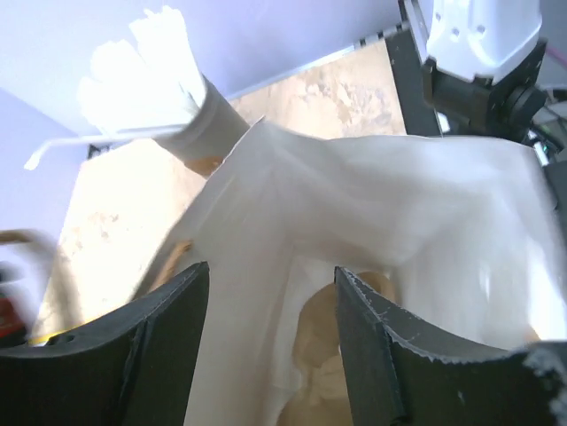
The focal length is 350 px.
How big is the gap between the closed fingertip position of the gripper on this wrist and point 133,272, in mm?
499

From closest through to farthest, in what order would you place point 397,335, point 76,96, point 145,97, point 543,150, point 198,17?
point 397,335 < point 543,150 < point 145,97 < point 198,17 < point 76,96

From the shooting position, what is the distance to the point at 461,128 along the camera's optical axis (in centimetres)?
33.6

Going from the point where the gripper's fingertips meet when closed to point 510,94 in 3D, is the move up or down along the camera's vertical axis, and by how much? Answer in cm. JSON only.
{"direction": "up", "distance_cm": 12.1}

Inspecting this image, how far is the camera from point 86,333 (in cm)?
7.7

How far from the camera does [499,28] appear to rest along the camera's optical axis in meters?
0.229

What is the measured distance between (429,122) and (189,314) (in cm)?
41.9

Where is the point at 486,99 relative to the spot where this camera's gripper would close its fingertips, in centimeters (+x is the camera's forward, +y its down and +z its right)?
(11.7, -11.4, 16.1)

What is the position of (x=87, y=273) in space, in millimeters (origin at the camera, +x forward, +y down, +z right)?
(626, 106, -369)

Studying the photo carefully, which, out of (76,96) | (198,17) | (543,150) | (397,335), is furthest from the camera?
(76,96)

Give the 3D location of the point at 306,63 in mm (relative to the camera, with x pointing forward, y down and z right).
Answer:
(634, -280, 31)

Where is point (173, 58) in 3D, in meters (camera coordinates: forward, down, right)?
(0.399, -0.183, -0.135)

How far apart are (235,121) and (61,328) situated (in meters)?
0.475

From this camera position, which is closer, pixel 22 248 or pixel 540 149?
pixel 540 149

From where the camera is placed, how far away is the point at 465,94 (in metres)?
0.279

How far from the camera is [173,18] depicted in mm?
368

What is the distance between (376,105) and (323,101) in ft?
0.286

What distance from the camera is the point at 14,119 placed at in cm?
68.5

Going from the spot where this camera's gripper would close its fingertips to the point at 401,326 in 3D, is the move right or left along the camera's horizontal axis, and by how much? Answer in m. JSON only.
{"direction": "right", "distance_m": 0.036}

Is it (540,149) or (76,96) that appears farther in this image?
(76,96)

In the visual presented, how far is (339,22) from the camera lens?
568 millimetres

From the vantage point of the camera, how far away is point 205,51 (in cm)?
61.1

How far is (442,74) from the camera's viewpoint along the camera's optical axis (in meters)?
0.286

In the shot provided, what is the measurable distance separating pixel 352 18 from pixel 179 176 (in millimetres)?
396

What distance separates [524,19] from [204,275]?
26.7 cm

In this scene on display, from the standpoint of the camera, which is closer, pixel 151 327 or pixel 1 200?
pixel 151 327

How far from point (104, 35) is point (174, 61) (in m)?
0.283
